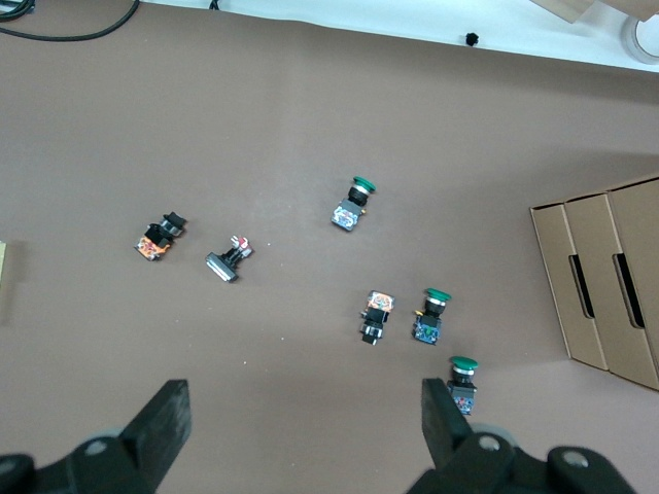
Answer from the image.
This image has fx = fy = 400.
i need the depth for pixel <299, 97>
24.4 in or so.
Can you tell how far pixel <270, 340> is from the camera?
23.9 in or so.
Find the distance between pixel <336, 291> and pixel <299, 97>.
approx 12.1 in
